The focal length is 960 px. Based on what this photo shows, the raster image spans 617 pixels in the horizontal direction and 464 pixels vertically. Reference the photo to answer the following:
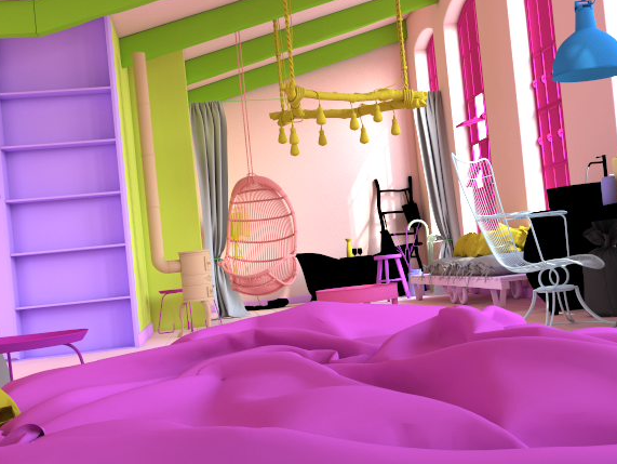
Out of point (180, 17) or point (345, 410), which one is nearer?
point (345, 410)

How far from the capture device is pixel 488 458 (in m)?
1.31

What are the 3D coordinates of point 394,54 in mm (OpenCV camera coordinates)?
(1329, -2719, 14643)

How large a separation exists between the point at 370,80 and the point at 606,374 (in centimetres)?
1334

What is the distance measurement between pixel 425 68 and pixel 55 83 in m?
6.69

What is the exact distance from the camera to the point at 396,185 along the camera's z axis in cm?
1457

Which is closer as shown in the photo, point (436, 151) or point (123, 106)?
point (123, 106)

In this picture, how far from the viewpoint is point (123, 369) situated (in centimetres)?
226

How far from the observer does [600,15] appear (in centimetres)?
759

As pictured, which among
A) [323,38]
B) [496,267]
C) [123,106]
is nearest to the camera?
[496,267]

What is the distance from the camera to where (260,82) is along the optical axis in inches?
561

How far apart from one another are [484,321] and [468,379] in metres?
0.28

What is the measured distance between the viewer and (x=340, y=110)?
10605 millimetres

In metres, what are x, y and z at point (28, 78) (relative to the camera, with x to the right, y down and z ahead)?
(-2.51, -1.39, 8.95)

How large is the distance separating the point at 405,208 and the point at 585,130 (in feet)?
20.8

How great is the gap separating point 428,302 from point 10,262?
15.4 ft

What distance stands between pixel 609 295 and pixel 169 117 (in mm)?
5933

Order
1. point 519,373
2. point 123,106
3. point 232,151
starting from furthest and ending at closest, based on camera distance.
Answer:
point 232,151
point 123,106
point 519,373

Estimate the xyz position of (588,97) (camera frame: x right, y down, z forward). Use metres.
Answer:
(2.38, -1.14, 7.97)

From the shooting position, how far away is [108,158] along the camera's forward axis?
899 cm

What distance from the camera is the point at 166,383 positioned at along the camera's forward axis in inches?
73.8

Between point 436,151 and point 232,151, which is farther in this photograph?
point 232,151

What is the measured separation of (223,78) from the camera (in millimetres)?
14116
